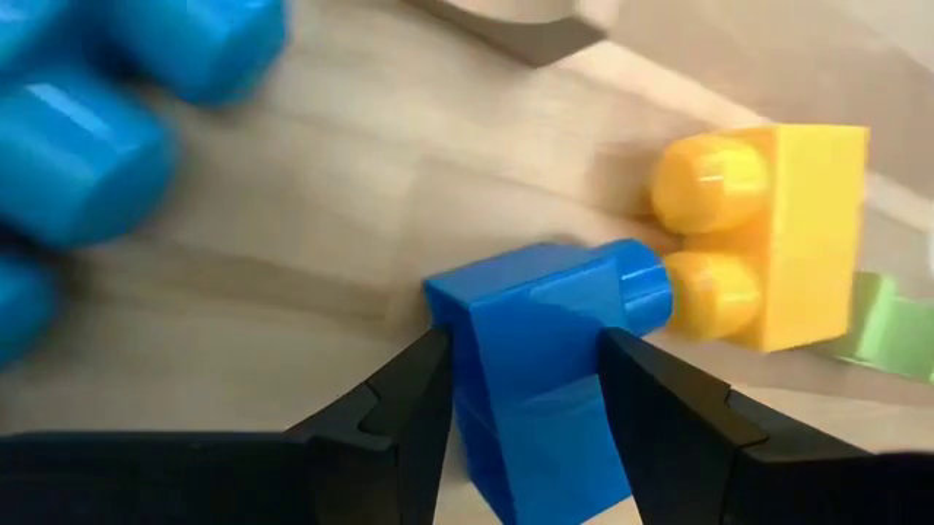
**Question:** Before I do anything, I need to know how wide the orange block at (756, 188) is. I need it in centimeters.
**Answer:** 5.2 cm.

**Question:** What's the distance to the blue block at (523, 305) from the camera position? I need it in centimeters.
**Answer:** 10.3 cm.

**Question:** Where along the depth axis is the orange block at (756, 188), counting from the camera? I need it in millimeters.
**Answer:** 133 mm.

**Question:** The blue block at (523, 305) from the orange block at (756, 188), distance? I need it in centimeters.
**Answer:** 8.2 cm.

